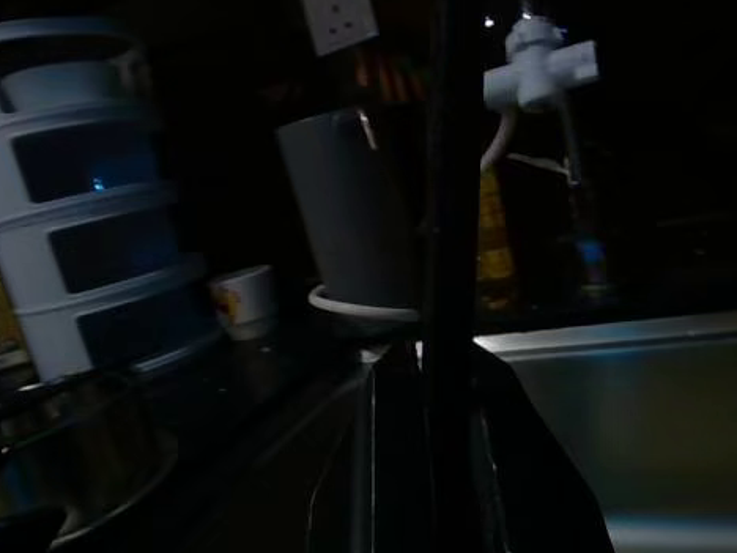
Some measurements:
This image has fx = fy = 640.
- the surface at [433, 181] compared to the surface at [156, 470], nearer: The surface at [433, 181].
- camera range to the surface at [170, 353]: 0.73m.
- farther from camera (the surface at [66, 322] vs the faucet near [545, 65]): The surface at [66, 322].
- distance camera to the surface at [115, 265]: 0.72m.
